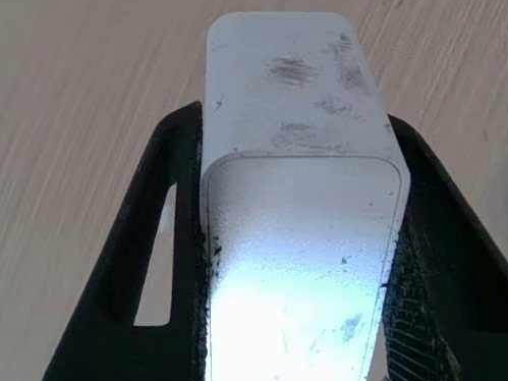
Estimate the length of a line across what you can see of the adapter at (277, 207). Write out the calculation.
Real span: about 2.9 cm
Edge pixels: (200, 207), (404, 207)
Span in pixels = 404 - 200 = 204 px
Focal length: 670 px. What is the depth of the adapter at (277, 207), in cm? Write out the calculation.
Depth = focal length * real span / span in pixels = 670 * 2.9 / 204 = 9.5 cm
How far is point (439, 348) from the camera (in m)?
0.08
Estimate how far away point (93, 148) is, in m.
0.30
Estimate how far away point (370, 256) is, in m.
0.10
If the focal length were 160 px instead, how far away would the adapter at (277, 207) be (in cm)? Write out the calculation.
Depth = focal length * real span / span in pixels = 160 * 2.9 / 204 = 2.3 cm
